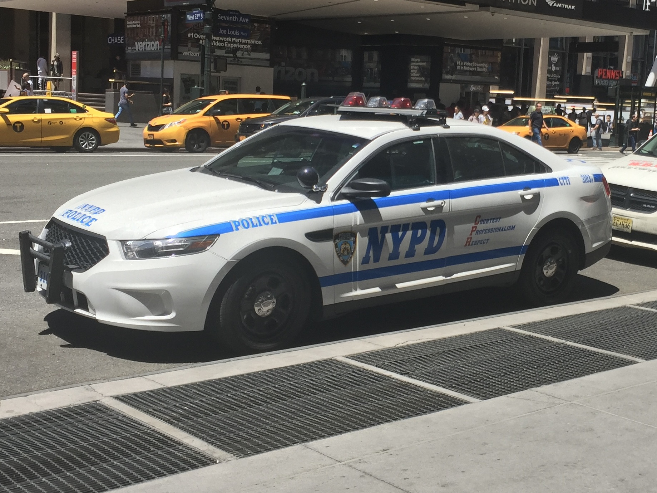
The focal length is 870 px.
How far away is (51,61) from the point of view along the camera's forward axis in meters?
39.6

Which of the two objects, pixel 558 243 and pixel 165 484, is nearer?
pixel 165 484

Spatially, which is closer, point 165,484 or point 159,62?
point 165,484

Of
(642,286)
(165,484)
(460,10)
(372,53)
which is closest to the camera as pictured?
(165,484)

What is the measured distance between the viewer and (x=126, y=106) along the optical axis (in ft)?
111

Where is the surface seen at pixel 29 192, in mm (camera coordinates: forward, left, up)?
(13016, 4475, 810)

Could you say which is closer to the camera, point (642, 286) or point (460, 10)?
point (642, 286)

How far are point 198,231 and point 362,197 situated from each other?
1242mm

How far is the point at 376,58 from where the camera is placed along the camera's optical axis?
46.2 meters

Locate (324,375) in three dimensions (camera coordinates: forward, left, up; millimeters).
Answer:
(5363, 25, -796)

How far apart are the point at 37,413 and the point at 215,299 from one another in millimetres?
1364

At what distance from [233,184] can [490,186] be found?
81.3 inches

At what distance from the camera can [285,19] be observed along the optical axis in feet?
135

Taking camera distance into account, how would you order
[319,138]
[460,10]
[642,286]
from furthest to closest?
1. [460,10]
2. [642,286]
3. [319,138]

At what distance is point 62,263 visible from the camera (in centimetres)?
565

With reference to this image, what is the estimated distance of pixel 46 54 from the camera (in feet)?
169

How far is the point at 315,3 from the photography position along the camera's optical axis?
34.9 meters

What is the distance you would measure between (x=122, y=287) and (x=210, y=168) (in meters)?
1.80

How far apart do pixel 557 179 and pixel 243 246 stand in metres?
3.11

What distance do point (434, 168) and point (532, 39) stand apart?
53.3 meters

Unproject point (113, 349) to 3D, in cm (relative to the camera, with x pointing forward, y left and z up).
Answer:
(596, 147, -71)

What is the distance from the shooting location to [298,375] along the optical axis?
5348 millimetres

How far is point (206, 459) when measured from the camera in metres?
4.01
